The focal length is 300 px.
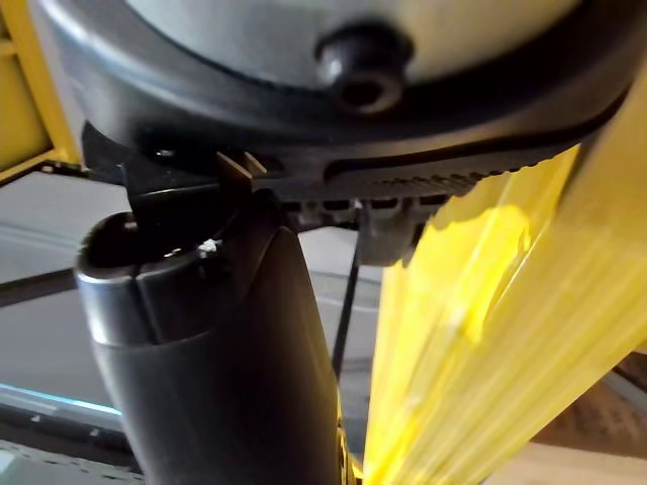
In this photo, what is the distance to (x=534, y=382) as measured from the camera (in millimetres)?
129

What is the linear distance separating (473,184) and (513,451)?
5.94 inches

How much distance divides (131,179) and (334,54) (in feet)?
0.16

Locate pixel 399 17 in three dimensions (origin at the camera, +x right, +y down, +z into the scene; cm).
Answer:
(1.0, -3.1, 4.2)

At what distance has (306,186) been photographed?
0.07 metres

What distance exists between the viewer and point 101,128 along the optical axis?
0.203 feet

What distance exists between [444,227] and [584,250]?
52 millimetres

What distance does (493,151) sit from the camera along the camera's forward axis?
0.07 metres

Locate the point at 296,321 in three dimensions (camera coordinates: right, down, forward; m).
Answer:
(-0.008, 0.018, 0.073)

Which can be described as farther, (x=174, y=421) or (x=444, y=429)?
(x=444, y=429)

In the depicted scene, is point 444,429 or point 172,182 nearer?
point 172,182

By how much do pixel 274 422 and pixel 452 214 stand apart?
0.10 meters

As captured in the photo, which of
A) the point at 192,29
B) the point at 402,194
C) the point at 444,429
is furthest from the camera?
the point at 444,429

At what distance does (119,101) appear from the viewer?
0.06 meters

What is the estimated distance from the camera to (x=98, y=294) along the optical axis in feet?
0.20

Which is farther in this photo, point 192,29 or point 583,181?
point 583,181

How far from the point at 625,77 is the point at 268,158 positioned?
70 millimetres

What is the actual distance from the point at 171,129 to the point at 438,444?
181mm

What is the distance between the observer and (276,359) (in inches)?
2.45

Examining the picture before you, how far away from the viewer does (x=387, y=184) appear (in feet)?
0.23

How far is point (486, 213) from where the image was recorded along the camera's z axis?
107mm

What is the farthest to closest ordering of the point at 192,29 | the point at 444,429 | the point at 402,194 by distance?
the point at 444,429
the point at 402,194
the point at 192,29

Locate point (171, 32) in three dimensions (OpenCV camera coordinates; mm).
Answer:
(-26, -35, 49)
